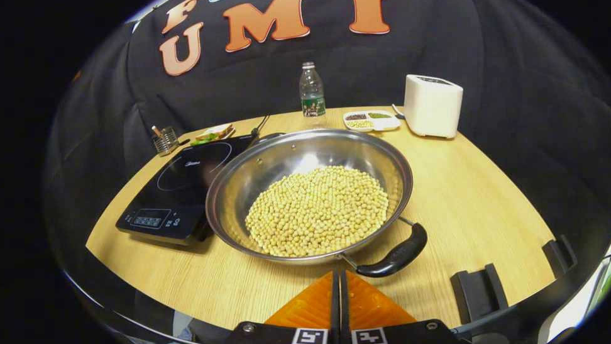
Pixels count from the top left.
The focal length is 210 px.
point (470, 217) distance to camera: 20.2 centimeters
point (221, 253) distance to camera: 22.6 centimeters
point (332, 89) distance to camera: 76.2 centimeters
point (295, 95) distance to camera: 77.9 centimeters
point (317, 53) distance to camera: 67.5 centimeters
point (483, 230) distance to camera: 17.5 centimeters
